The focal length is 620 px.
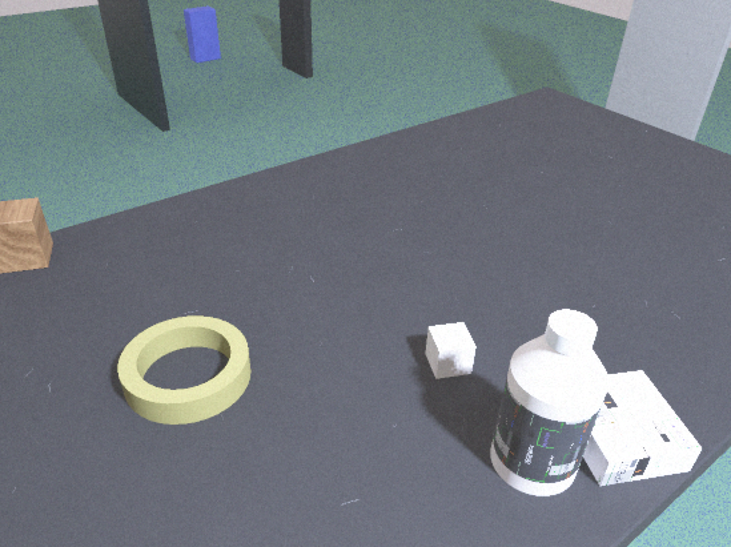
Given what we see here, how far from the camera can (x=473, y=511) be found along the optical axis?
0.434 m

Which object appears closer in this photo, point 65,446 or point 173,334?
point 65,446

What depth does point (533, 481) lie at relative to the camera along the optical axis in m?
0.437

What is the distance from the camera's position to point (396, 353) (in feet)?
1.849

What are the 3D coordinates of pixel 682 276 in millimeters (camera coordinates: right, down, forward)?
(344, 3, 673)

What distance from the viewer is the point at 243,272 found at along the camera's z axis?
0.659 metres

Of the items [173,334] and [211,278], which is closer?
[173,334]

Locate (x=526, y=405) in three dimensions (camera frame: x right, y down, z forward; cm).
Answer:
(10.6, 8.6, 40.5)

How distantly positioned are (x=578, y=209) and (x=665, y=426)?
37.9 cm

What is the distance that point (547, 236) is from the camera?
2.402 ft

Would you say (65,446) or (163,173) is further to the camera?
(163,173)

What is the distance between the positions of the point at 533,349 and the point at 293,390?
0.695 feet

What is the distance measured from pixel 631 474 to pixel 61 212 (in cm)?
220.3

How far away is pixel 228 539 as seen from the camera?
1.355 feet

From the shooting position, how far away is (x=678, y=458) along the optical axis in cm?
45.1

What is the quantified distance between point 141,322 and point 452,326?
0.290 meters

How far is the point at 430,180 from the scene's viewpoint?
2.755 feet
